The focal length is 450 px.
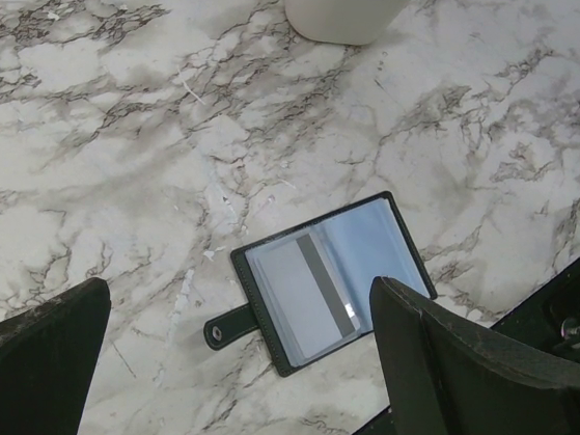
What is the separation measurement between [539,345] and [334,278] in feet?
0.73

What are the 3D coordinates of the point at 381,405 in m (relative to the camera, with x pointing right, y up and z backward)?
(0.073, -0.151, -0.361)

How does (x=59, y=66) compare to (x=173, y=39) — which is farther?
(x=173, y=39)

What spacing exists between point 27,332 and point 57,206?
24.8 cm

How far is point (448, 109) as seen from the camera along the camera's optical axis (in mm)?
460

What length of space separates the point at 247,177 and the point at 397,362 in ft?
0.85

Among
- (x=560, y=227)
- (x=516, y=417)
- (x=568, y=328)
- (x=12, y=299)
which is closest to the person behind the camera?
(x=516, y=417)

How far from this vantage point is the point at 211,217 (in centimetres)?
34.9

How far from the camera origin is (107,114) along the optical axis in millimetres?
339

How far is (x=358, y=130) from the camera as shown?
41.6 cm

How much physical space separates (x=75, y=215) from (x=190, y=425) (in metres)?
0.17

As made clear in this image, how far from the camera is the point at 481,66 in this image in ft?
1.61

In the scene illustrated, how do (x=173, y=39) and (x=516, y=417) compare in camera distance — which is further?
(x=173, y=39)

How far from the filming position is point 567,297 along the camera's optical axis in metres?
0.45

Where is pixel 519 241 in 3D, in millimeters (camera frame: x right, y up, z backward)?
(224, -24, -452)

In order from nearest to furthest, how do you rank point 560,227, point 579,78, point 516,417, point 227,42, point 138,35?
point 516,417
point 138,35
point 227,42
point 560,227
point 579,78

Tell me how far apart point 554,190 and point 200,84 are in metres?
0.38

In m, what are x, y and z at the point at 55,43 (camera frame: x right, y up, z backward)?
(-0.181, 0.135, -0.338)

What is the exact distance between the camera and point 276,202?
0.37 meters

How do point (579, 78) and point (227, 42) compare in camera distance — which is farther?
point (579, 78)

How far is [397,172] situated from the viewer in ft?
1.38

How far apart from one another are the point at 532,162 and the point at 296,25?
28.3 cm

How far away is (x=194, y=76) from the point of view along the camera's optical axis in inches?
14.64
